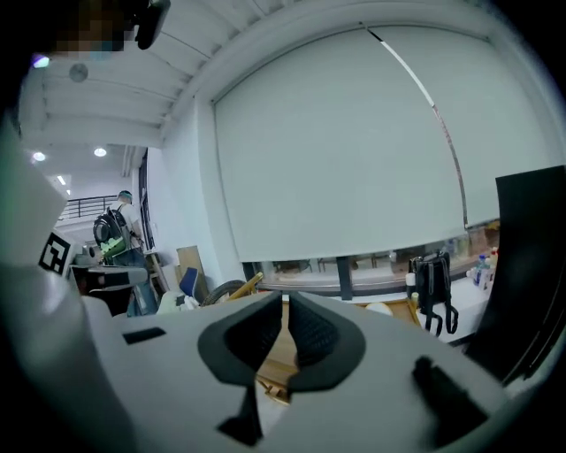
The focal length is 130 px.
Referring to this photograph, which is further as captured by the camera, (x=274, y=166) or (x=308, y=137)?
(x=274, y=166)

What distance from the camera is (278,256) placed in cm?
101.0

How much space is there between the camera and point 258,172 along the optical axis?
0.988 meters

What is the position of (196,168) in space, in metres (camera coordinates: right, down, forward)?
(-0.810, -0.524, 1.030)

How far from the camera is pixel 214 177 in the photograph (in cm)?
112.9

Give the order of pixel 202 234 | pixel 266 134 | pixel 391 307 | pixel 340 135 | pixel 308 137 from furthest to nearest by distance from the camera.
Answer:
pixel 202 234 → pixel 266 134 → pixel 308 137 → pixel 340 135 → pixel 391 307

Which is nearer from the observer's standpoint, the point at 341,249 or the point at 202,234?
the point at 341,249

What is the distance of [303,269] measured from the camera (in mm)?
1282

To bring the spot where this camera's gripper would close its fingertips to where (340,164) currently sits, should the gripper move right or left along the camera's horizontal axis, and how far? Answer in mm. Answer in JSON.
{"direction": "right", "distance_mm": 333}

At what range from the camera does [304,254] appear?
91.2 centimetres

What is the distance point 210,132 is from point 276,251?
1.385 metres

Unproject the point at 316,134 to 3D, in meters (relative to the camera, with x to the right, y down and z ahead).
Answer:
(0.197, -0.593, 0.760)

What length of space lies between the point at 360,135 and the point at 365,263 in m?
0.970

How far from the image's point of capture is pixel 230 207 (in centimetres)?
117.6

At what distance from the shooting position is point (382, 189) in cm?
64.8

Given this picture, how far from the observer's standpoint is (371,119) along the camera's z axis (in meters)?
0.597

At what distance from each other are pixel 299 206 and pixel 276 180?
25.6 cm

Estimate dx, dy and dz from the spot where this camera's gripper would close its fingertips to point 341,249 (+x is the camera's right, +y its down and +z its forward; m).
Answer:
(0.358, 0.091, 0.689)

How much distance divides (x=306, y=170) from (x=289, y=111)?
0.489 meters

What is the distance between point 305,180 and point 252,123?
28.40 inches

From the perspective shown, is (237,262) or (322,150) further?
(237,262)

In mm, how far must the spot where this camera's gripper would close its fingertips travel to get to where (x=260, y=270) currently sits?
1420

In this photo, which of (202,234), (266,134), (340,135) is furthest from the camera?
(202,234)

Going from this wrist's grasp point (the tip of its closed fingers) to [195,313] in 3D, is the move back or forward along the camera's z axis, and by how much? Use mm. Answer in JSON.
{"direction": "back", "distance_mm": 46}

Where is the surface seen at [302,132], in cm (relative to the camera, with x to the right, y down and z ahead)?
(11.6, -63.6, 79.4)

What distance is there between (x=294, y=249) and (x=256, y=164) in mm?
724

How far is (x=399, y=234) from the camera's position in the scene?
633 mm
